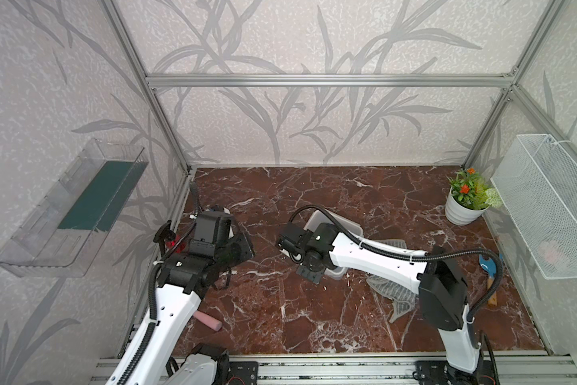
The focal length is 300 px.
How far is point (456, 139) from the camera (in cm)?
118.4
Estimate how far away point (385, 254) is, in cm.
53.5
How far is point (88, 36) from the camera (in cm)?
74.9
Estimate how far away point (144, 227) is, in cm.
99.5
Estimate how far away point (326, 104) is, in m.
1.055
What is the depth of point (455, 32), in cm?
87.2
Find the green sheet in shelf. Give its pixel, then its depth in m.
(103, 203), 0.638 m
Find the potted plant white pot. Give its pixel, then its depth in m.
(473, 190), 0.941 m
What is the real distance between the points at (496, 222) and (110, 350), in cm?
131.4
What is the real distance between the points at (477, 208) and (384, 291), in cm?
41.6
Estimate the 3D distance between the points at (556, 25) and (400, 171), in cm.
63.2
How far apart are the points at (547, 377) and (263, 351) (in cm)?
74.2
